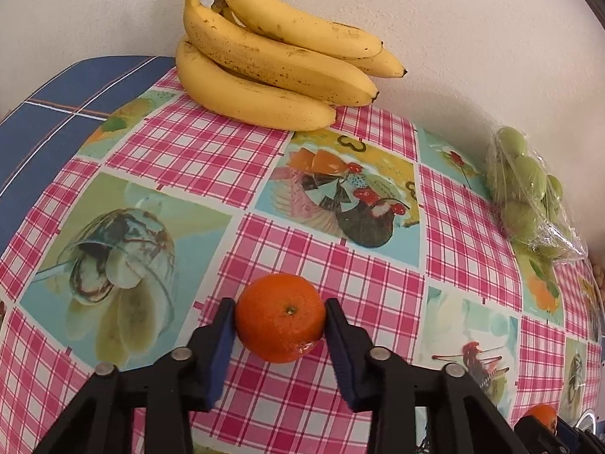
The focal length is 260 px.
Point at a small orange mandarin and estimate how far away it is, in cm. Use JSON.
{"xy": [281, 323], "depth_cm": 9.8}
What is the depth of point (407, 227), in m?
0.170
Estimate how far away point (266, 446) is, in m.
0.096
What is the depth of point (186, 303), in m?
0.127
